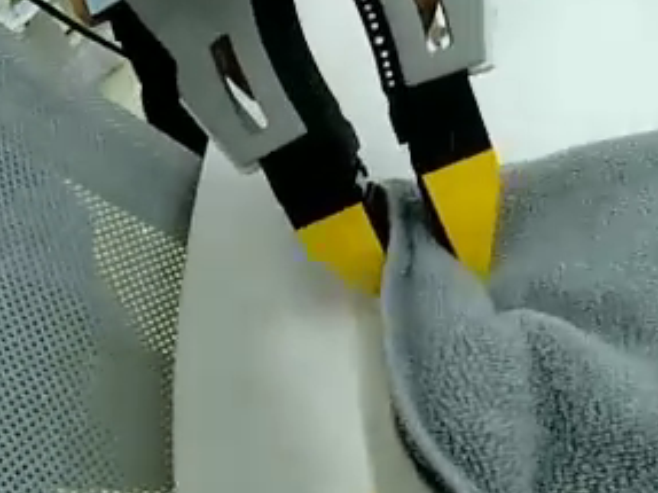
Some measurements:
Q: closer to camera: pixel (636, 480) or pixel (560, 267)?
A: Pixel (636, 480)
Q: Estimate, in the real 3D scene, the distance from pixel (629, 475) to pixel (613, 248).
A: Approximately 72 mm
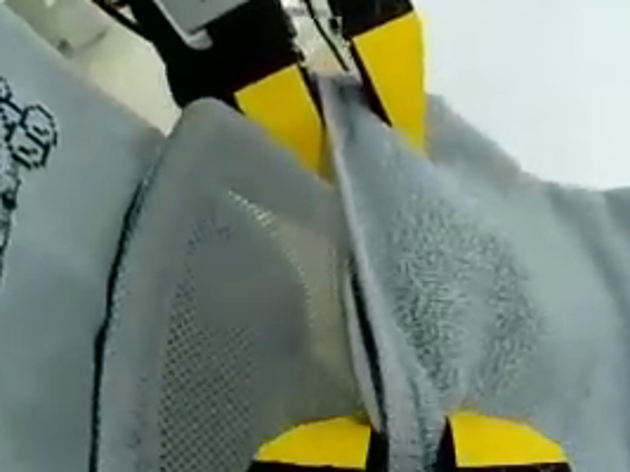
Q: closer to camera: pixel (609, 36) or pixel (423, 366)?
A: Pixel (423, 366)
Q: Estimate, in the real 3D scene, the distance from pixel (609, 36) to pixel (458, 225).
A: Approximately 355 mm
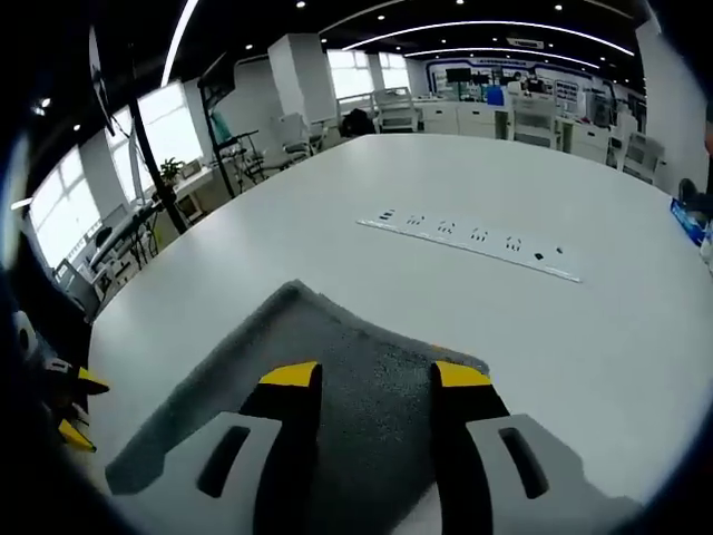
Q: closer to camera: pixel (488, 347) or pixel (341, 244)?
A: Pixel (488, 347)
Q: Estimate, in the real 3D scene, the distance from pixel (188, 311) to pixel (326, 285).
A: Approximately 197 mm
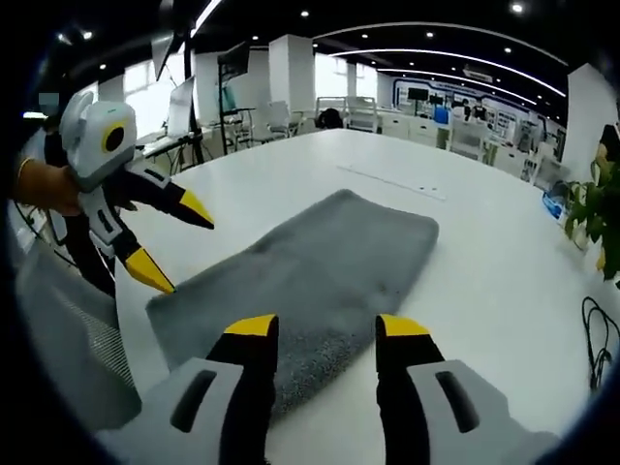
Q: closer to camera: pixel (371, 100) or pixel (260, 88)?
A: Pixel (371, 100)
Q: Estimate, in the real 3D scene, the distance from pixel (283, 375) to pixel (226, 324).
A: Approximately 74 mm
